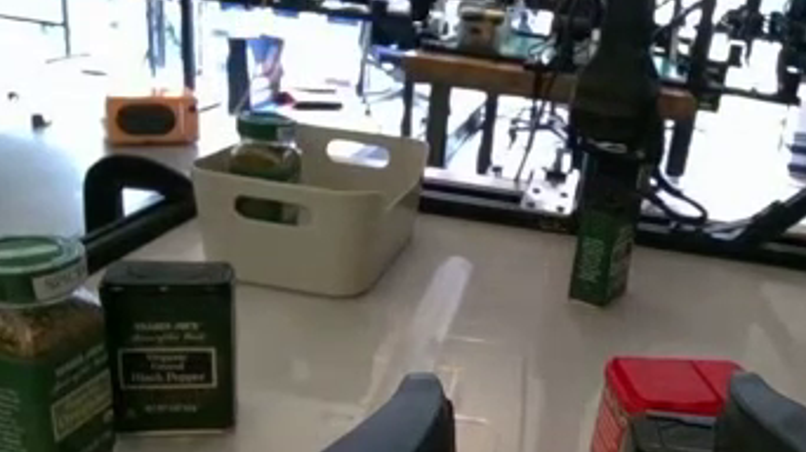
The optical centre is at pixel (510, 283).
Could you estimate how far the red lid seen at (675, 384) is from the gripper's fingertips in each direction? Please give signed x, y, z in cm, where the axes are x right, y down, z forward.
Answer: (5.9, 2.4, 21.5)
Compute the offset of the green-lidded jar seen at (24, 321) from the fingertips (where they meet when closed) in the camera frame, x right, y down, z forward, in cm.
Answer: (-22.4, -0.3, 22.3)
